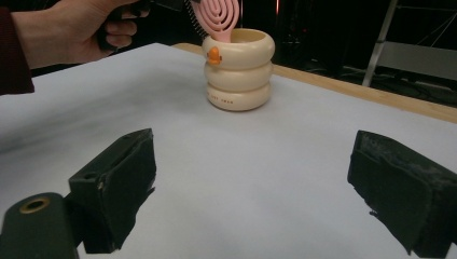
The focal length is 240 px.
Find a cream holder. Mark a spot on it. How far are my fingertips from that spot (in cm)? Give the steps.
Where the fingertips would meet: pixel (246, 143), depth ≈ 11.2 cm
Cream holder: pixel (238, 66), depth ≈ 30.2 cm
Ahead = object depth − fingertip depth = 30.2 − 11.2 = 19.0 cm
Right of the fingertips ≈ 0.5 cm
Down from the fingertips ≈ -8.8 cm
Total distance = √(ahead² + right² + down²) = √(19.0² + 0.5² + (-8.8)²) = 20.9 cm
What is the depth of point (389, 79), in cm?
178.5
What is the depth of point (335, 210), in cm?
20.8
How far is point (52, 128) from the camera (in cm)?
32.6
